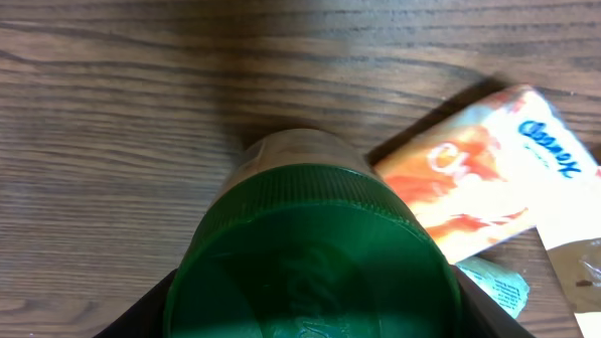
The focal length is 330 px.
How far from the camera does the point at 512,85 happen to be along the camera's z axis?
14.3cm

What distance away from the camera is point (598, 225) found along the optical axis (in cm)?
16.1

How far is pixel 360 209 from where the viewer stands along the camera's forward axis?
0.07m

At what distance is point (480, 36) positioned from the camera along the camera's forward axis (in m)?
0.13

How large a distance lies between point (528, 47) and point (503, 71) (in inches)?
0.49

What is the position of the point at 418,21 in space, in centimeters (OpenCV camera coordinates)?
(4.8, -6.0, 13.1)

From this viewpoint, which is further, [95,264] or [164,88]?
[95,264]

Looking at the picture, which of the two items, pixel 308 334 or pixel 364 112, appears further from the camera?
pixel 364 112

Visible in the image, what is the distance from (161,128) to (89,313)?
0.499 feet

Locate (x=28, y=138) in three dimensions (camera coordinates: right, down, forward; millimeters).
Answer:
(-130, -15, 156)

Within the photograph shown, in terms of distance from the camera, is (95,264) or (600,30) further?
(95,264)

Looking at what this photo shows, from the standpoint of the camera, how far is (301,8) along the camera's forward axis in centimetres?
12.9

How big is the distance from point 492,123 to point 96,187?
0.19m

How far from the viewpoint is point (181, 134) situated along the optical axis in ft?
0.51

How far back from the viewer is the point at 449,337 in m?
0.07

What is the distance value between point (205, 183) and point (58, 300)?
14.0cm

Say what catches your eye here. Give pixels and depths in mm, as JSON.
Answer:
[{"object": "lid", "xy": [307, 261], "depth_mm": 73}]

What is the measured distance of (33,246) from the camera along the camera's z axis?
0.620ft
